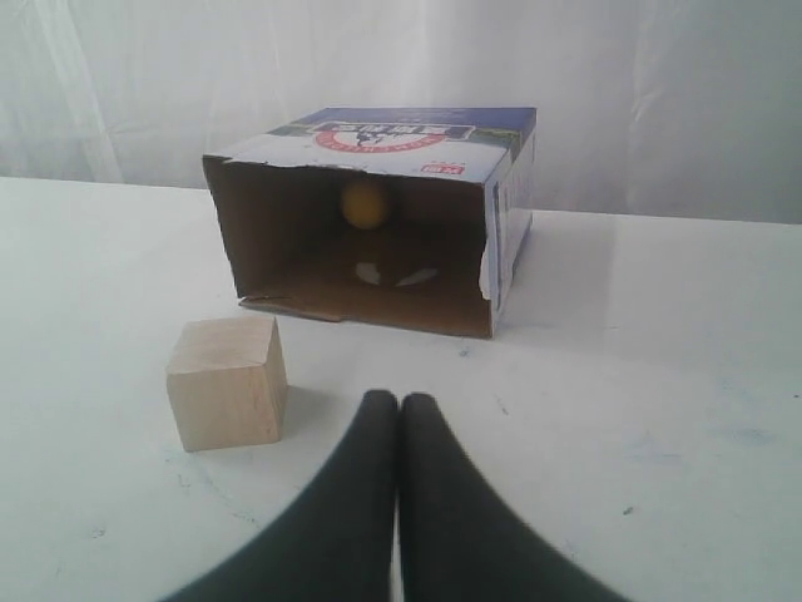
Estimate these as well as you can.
Q: How far away from the viewer does the box at [513, 202] sit (mm)?
A: roughly 499 mm
Q: Operator question: is the box at [513, 202] on the right of the gripper? (Y/N)
A: Y
